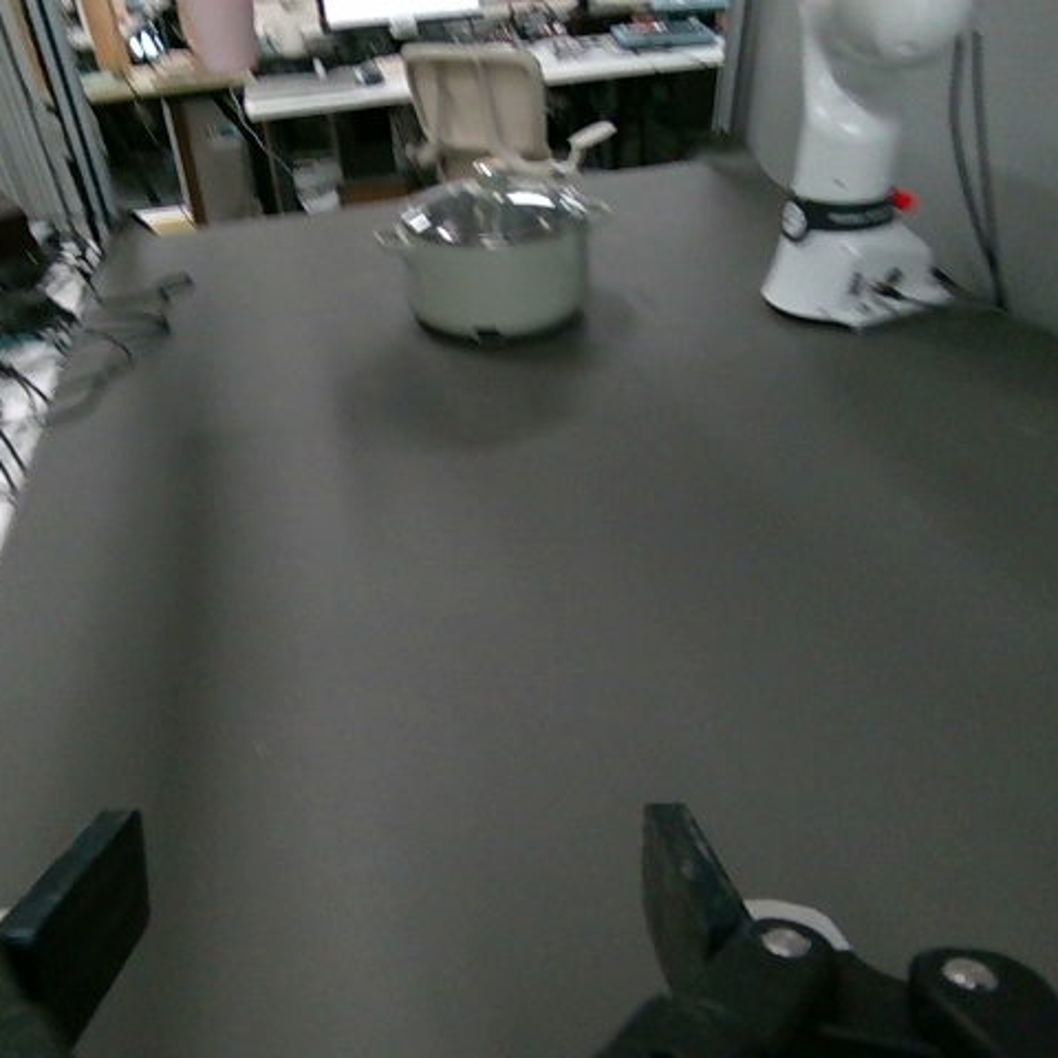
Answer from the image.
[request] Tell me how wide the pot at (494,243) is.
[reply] 255 mm
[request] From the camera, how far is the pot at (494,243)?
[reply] 1010 mm
